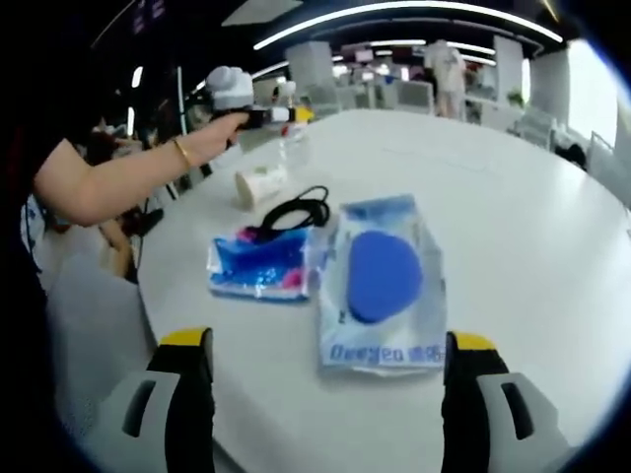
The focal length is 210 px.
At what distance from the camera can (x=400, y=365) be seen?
12.6 cm

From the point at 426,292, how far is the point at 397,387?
0.295 ft

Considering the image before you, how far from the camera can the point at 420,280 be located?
0.602 ft

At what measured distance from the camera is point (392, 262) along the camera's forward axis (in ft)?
0.672

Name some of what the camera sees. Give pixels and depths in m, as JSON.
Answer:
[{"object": "blue-and-pink pouch", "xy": [260, 266], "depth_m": 0.236}]

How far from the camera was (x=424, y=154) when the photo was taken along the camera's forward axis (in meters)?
0.424

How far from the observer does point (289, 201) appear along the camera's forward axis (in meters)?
0.330

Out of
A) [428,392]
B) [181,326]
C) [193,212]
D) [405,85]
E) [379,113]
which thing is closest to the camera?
[428,392]

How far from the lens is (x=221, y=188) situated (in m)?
0.468

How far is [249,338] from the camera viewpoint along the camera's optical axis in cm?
18.1

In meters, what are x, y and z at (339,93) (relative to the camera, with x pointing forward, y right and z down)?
(2.509, 0.205, -2.156)

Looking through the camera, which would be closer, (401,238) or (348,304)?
(348,304)

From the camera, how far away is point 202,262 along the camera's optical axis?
0.275 m

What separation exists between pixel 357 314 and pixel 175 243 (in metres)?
0.360

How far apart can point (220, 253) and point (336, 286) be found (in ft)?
0.492

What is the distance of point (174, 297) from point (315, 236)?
0.723 feet

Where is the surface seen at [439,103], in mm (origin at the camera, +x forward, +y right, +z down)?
(1748, 1295, -1556)

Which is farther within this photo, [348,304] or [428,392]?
[348,304]
